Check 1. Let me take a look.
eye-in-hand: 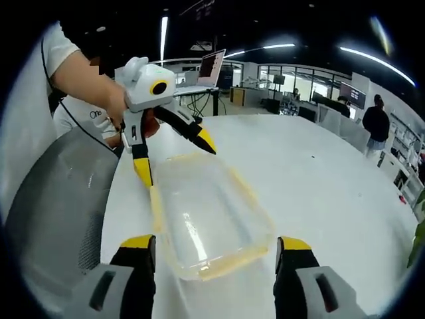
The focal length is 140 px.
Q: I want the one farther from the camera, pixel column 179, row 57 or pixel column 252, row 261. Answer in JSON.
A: {"result": "pixel column 179, row 57"}
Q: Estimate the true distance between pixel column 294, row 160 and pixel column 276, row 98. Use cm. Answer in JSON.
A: {"result_cm": 538.6}
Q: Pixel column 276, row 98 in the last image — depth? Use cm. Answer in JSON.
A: {"result_cm": 448.2}
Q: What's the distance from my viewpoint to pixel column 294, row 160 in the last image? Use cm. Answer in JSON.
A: {"result_cm": 36.4}
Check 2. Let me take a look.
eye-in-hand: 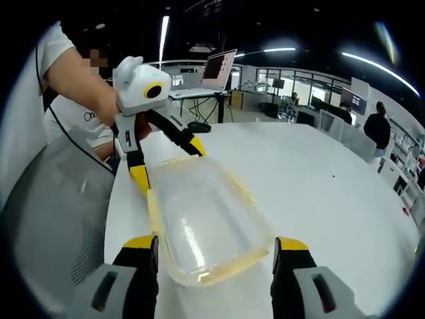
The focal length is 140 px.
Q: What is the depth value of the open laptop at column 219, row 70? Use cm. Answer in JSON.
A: {"result_cm": 61.3}
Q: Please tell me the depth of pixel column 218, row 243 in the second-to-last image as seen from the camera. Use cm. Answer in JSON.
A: {"result_cm": 17.9}
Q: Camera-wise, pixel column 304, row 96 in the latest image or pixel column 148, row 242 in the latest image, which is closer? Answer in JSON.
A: {"result": "pixel column 148, row 242 in the latest image"}
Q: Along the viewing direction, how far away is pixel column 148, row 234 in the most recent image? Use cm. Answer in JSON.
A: {"result_cm": 18.3}
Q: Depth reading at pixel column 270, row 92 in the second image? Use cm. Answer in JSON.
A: {"result_cm": 456.0}
